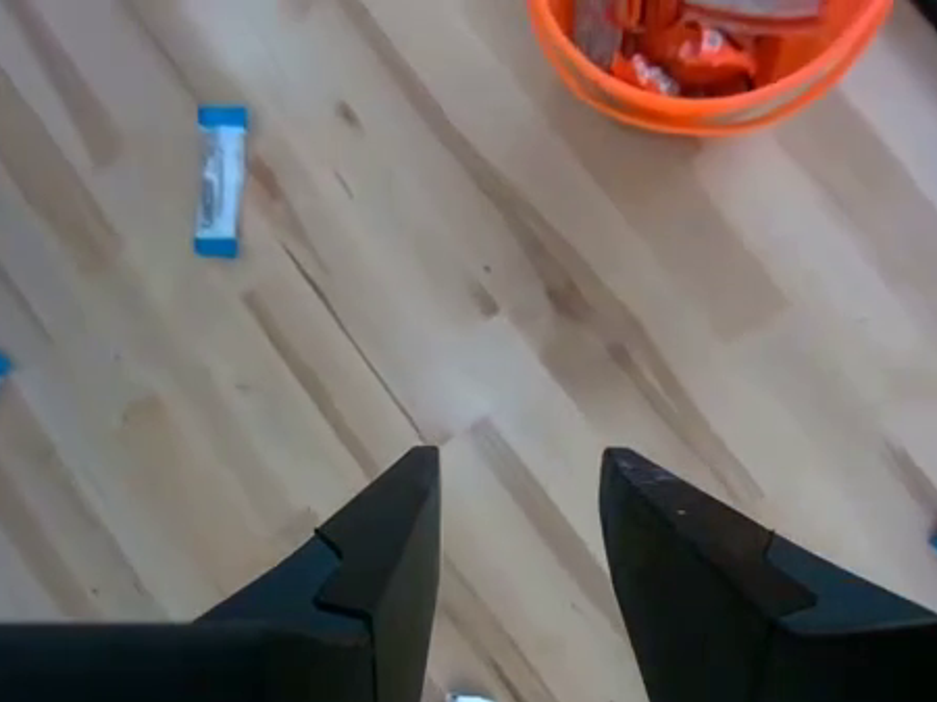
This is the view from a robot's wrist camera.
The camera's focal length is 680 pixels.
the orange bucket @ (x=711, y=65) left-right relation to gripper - Right.
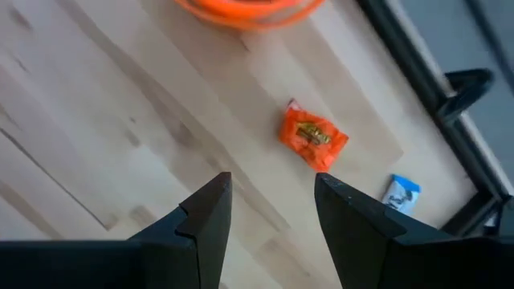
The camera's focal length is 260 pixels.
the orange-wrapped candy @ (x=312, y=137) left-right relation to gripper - Right.
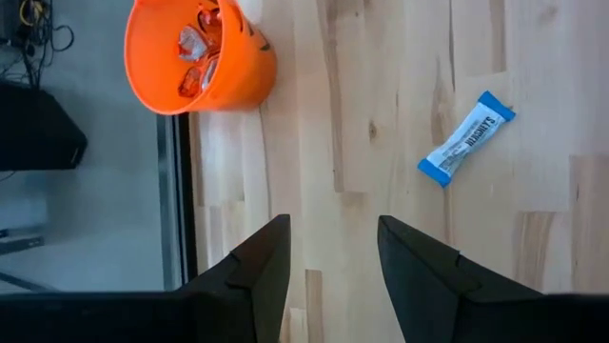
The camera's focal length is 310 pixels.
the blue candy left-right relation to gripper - Right.
